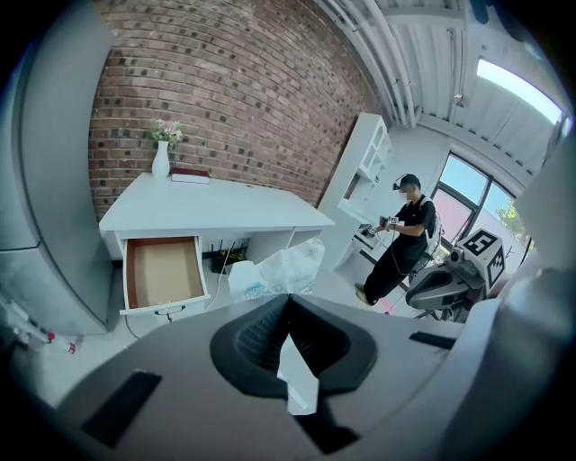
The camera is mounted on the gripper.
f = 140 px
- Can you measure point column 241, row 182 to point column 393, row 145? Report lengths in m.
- That's roughly 2.83 m.
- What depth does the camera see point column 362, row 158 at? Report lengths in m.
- It's 1.36 m away.
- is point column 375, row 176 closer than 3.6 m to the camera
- yes
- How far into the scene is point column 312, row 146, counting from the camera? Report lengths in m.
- It's roughly 1.29 m from the lens.
